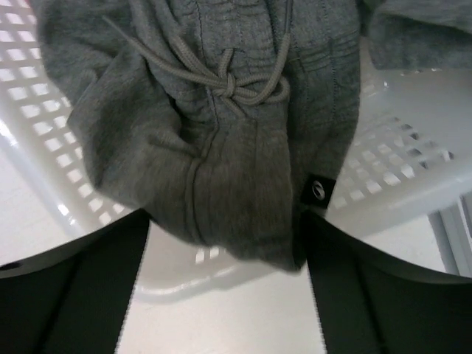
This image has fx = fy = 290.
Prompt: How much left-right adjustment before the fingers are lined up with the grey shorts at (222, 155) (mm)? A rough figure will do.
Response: left 1

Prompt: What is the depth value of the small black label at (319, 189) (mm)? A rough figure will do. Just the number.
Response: 159

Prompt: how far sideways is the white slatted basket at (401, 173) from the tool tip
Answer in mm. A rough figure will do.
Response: right 100

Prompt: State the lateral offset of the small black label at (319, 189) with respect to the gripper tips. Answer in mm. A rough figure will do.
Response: right 52

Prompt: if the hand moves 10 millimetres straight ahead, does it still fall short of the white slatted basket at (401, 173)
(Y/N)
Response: Y

